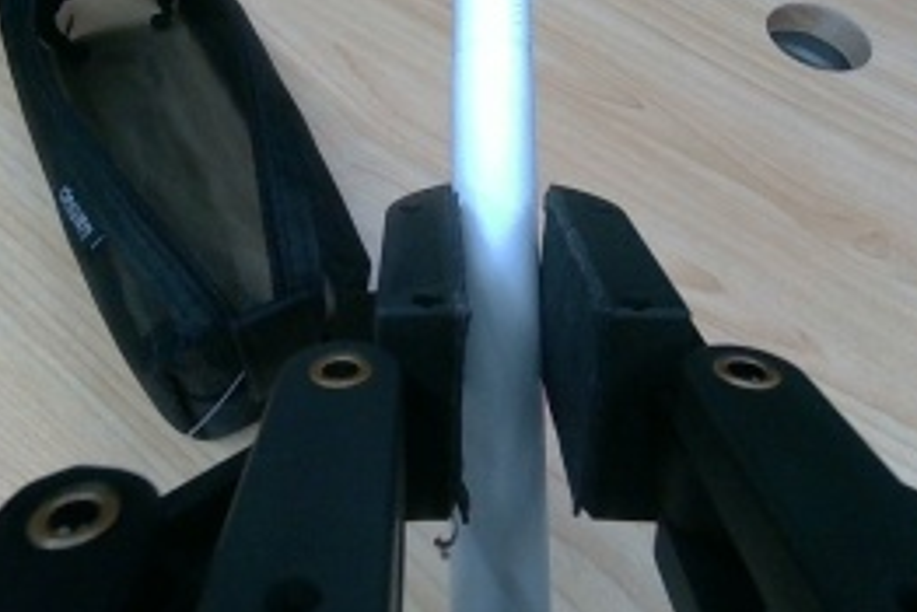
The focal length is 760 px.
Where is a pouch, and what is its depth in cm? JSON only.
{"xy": [215, 243], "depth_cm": 27.1}
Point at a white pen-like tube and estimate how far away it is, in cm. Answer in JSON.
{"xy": [498, 585], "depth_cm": 9.2}
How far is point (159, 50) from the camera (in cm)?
32.9
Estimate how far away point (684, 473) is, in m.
0.07
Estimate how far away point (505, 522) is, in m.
0.09
